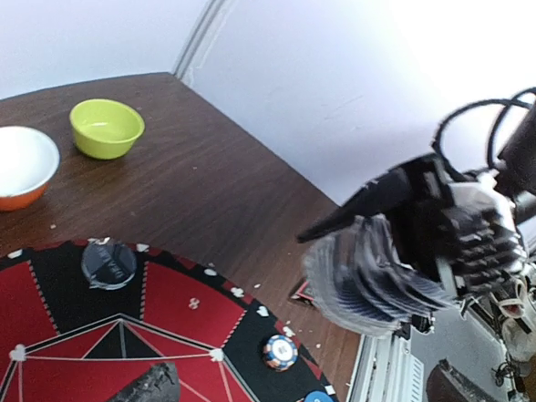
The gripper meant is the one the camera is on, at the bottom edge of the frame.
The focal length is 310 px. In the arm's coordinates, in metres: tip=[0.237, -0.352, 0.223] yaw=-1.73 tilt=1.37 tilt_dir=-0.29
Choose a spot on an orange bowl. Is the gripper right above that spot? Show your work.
Orange bowl: at (41, 159)
Going straight down, the gripper lands: below the picture
Offset right in the picture ≈ -0.256 m
Offset up in the picture ≈ 0.212 m
Picture right, in the arm's axes = (cos(yaw), sin(yaw)) = (cos(-1.73), sin(-1.73)) = (-0.159, -0.987)
Picture up, in the arm's axes = (-sin(yaw), cos(yaw)) = (0.987, -0.159)
Move = offset right · picture right + offset up · picture up = -0.256 · (-0.159, -0.987) + 0.212 · (0.987, -0.159) = (0.250, 0.219) m
Goal = tip + move = (0.237, -0.352) + (0.250, 0.219) = (0.487, -0.133) m
Length of the move = √(0.250² + 0.219²) = 0.332 m
Lined up (within 0.02 m)? 0.332 ≥ 0.02, so no
